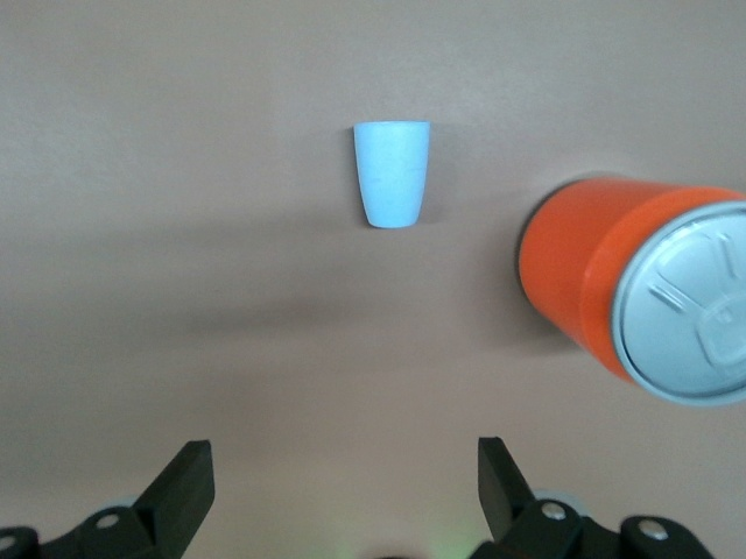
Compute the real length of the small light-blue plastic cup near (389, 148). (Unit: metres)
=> 0.107
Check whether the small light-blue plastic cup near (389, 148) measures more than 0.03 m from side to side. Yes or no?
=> yes
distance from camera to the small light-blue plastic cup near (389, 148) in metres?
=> 0.428
